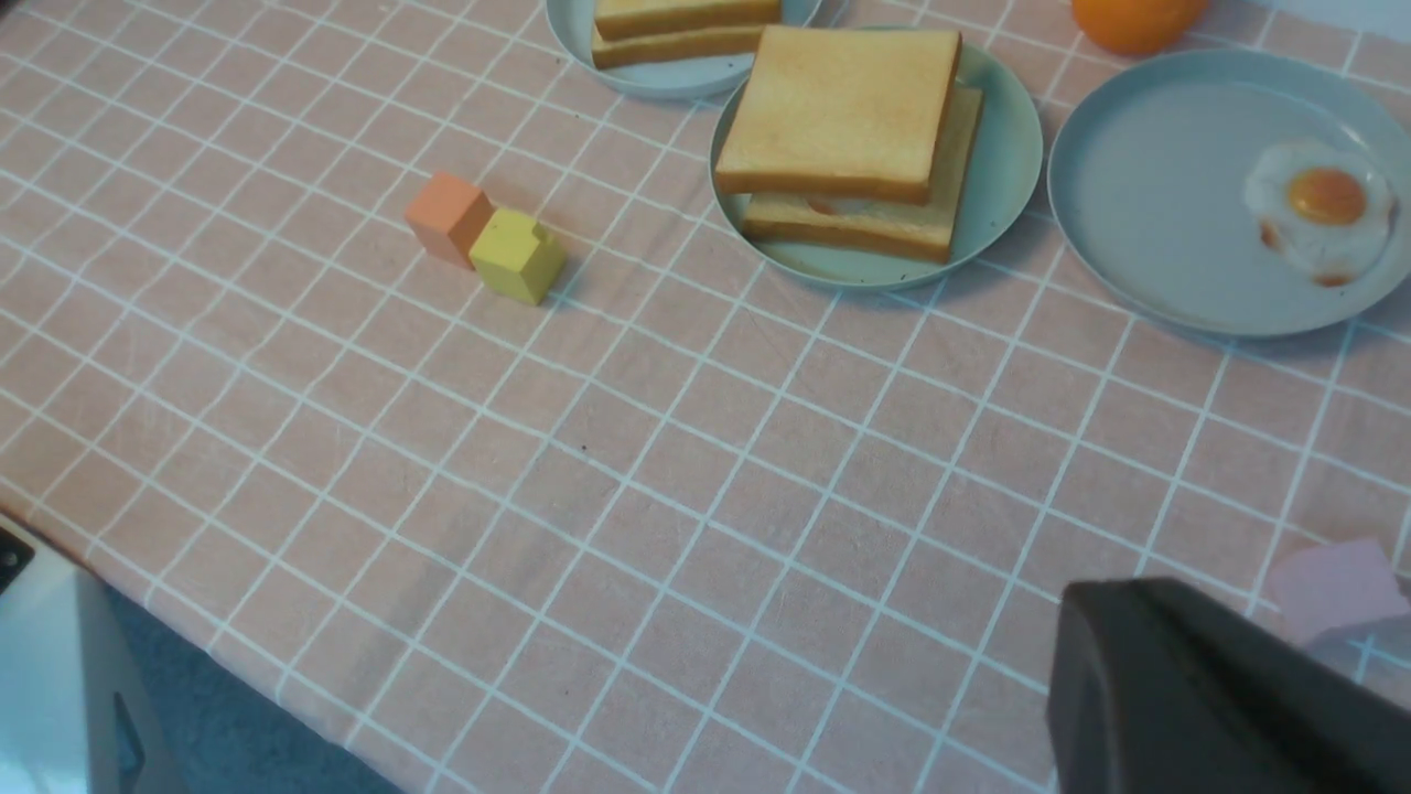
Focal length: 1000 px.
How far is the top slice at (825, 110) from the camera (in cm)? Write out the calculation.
Physical size ~ 11.4 cm
Opposite edges: (739, 105), (943, 118)
Size in pixels = sqrt((943 - 739)**2 + (118 - 105)**2) = 204 px
Depth = focal length * physical size / size in pixels = 1000 * 11.4 / 204 = 55.9 cm
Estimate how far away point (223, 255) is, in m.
0.627
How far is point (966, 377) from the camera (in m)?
0.520
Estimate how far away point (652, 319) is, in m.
0.563
